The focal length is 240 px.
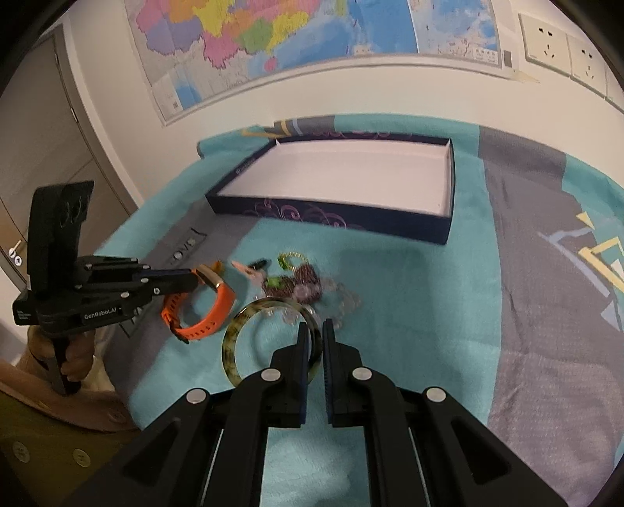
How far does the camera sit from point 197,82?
420 mm

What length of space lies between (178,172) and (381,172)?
2.705 ft

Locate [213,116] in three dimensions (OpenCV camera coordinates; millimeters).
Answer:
(-264, -407, 496)

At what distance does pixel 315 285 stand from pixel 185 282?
0.357 feet

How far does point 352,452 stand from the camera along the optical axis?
103mm

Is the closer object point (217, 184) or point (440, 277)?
point (440, 277)

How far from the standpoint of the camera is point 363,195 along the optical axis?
25.2cm

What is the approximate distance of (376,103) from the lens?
32.8 cm

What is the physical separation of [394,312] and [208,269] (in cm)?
14.7

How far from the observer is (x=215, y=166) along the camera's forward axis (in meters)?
0.47

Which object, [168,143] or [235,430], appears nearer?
[235,430]

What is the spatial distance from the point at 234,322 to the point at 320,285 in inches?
2.78

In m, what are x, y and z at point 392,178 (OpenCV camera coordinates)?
(0.096, -0.112, 0.264)

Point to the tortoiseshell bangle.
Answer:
[230,343]

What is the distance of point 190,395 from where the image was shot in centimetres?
6.4

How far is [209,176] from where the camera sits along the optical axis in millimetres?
430

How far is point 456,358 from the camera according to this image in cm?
12.3

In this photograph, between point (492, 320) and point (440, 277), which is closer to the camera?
point (492, 320)
